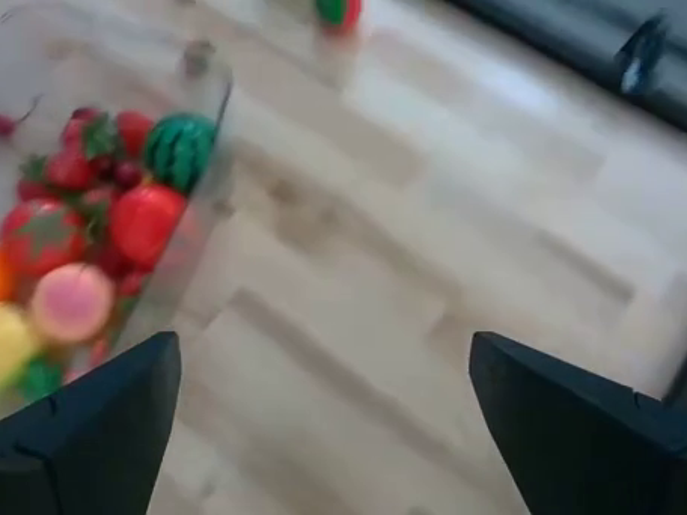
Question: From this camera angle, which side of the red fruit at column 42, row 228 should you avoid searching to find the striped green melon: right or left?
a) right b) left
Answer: b) left

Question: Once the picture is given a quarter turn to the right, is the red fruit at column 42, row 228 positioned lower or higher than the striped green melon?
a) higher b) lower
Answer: a) higher

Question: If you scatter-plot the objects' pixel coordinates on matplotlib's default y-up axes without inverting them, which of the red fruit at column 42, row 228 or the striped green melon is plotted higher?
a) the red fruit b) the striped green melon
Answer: a) the red fruit

